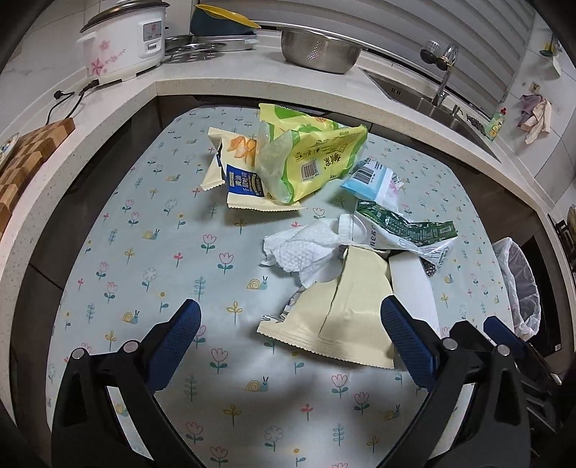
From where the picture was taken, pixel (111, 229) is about 21.4 cm away.
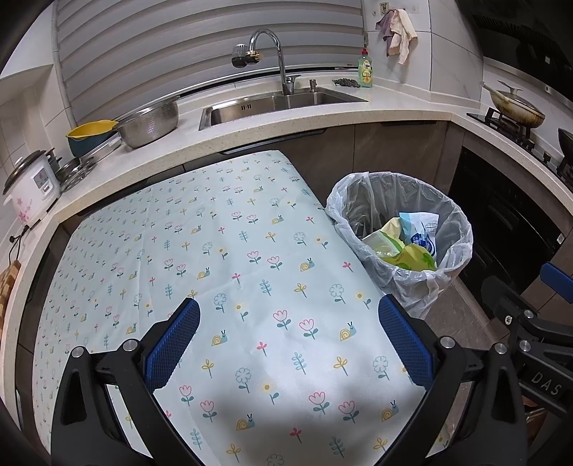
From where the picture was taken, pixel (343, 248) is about 28.3 cm away.
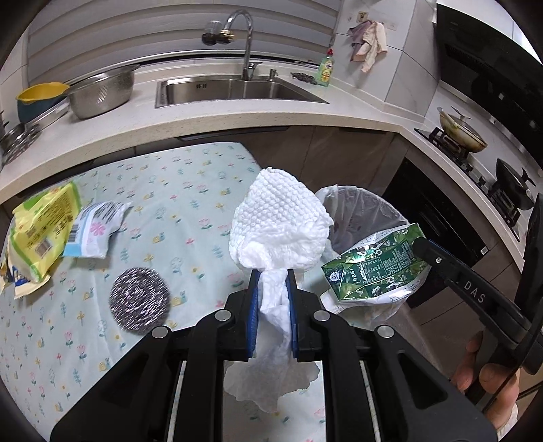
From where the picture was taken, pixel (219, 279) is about 24.3 cm away.
